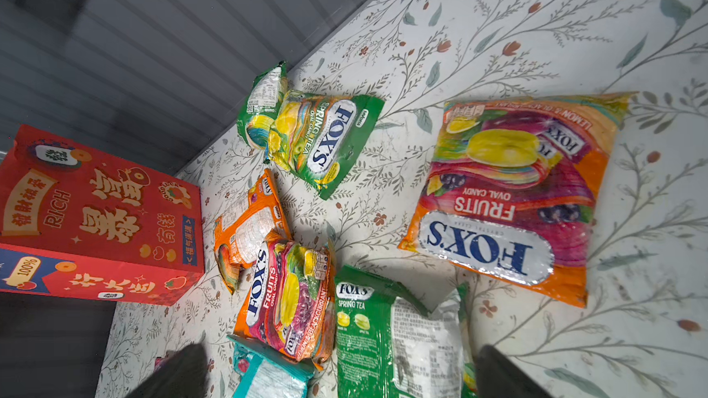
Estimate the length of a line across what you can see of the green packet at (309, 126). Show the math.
Actual size ≈ 12.0 cm
Endpoints: (280, 110), (359, 153)
Apparent size = √((359 - 280)² + (153 - 110)²) = 90 px
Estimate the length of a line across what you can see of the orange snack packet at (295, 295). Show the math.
Actual size ≈ 10.8 cm
Endpoints: (279, 351), (310, 249)
Apparent size = √((310 - 279)² + (351 - 249)²) = 107 px
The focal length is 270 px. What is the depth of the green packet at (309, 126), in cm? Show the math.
Depth = focal length × actual size / apparent size = 270 × 12.0 / 90 = 36.0 cm
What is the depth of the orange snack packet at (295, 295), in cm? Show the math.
Depth = focal length × actual size / apparent size = 270 × 10.8 / 107 = 27.3 cm
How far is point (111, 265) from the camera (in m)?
0.385
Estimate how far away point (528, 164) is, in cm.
20.1
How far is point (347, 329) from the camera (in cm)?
24.8
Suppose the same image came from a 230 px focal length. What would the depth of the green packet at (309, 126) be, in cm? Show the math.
Depth = focal length × actual size / apparent size = 230 × 12.0 / 90 = 30.7 cm
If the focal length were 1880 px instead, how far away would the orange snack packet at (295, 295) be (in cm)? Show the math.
Depth = focal length × actual size / apparent size = 1880 × 10.8 / 107 = 189.8 cm
